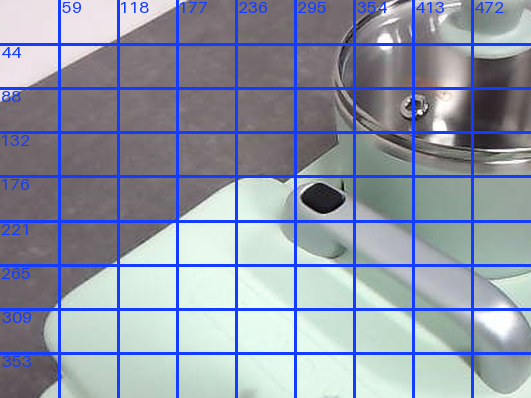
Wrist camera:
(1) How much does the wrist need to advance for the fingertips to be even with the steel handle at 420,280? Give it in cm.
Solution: 12.0 cm
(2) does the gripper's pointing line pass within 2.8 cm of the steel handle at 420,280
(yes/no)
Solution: No
